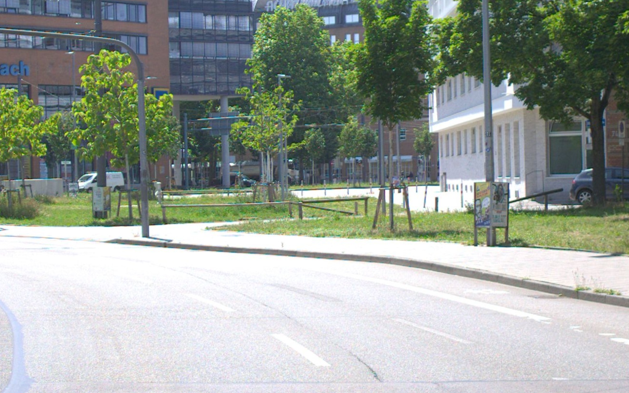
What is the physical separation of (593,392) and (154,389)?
129 inches

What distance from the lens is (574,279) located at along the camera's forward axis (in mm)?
24612

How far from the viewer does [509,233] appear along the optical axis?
37753 millimetres

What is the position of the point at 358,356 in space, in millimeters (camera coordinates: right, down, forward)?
(396, 1439, 14977)

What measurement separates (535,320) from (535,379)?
5837 millimetres

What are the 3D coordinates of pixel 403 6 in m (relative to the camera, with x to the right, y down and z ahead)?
(2.16, -4.60, 40.21)

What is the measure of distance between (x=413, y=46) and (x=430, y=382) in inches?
1115

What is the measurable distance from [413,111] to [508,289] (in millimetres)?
15960

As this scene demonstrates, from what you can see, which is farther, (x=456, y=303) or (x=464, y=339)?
(x=456, y=303)

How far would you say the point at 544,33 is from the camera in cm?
5137

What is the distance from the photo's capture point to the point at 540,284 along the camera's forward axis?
24431mm

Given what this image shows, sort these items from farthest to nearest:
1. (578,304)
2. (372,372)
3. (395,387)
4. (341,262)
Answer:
(341,262) → (578,304) → (372,372) → (395,387)

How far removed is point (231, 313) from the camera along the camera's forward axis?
19.6 meters

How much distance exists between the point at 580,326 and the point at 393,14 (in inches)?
889

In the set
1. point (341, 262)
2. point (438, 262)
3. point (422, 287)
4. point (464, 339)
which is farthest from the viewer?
point (341, 262)

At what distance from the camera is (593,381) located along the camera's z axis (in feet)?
43.1

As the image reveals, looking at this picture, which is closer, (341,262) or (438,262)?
(438,262)

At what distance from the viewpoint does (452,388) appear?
12.4 metres

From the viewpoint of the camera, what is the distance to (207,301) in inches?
838

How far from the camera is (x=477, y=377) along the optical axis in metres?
13.2

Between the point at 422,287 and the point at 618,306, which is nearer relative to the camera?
the point at 618,306

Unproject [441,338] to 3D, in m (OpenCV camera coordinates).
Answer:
(1.27, 1.42, 16.53)

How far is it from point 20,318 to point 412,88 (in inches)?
893
